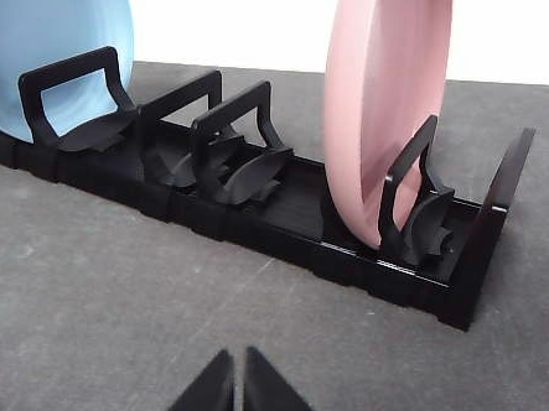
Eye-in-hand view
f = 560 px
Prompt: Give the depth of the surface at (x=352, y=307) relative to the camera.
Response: ~32.7 centimetres

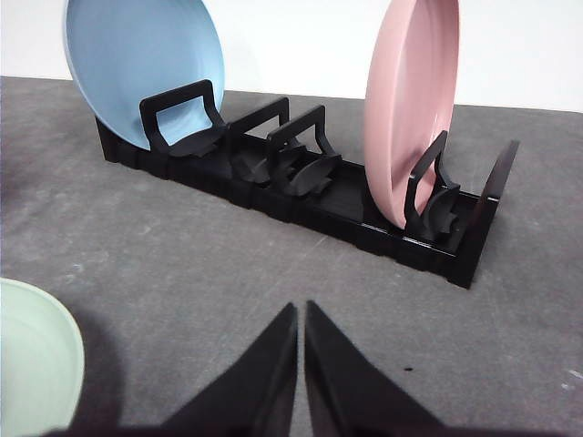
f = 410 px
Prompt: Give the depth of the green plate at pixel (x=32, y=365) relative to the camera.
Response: ~23.5 centimetres

